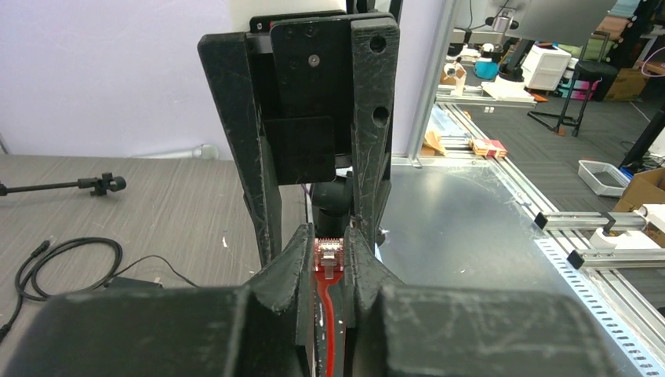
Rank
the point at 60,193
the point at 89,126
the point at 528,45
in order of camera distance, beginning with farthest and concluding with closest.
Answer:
the point at 528,45, the point at 89,126, the point at 60,193

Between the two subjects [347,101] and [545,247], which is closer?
[347,101]

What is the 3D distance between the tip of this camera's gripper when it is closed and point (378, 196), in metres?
0.041

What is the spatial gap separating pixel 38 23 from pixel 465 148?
1070 millimetres

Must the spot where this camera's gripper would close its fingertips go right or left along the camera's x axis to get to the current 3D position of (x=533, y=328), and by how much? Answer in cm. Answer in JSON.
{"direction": "right", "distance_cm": 2.1}

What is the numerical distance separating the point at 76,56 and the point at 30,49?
3.22 inches

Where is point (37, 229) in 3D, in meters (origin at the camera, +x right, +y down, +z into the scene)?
(-0.527, 0.069, 0.599)

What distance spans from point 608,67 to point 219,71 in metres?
4.807

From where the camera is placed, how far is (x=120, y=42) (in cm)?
69.9

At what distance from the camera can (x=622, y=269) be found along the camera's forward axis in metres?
0.672

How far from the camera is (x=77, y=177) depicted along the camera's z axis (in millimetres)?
733

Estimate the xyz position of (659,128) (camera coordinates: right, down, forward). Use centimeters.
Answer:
(274.4, -52.2, 281.1)

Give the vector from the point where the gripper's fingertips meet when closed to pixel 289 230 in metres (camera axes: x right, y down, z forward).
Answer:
(-0.081, 0.060, 0.515)

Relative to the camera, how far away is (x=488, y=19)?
2.992ft

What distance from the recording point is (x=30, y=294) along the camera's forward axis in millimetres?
494

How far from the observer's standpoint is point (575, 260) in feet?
2.180

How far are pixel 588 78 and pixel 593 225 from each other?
387.5cm

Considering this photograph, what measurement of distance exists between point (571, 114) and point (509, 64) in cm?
324.1

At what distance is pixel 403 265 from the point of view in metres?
0.619

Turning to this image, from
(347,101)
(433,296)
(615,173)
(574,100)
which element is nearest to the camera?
(433,296)

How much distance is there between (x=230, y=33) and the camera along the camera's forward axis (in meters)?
0.156

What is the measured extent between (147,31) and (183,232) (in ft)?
1.390

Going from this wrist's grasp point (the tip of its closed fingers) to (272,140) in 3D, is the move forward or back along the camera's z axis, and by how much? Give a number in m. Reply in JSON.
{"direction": "forward", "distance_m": 0.045}

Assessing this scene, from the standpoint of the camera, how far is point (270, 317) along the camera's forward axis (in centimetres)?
4.0

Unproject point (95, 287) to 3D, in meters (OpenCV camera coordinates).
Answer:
(-0.366, 0.148, 0.518)

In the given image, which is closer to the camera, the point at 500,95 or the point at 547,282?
the point at 547,282

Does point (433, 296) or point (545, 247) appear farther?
point (545, 247)
